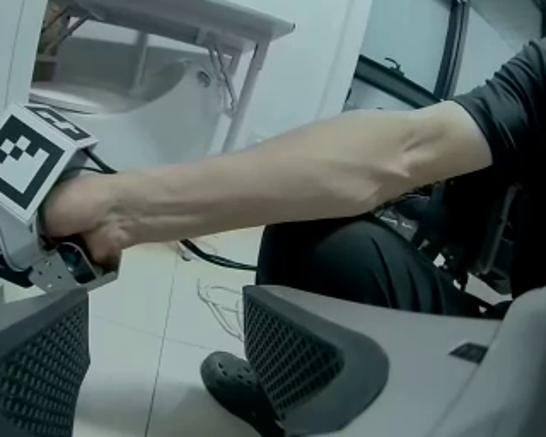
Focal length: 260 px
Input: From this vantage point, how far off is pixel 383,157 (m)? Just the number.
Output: 0.250
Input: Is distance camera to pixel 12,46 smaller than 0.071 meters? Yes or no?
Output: No.
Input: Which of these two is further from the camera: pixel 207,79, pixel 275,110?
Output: pixel 275,110
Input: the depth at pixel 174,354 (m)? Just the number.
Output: 0.536
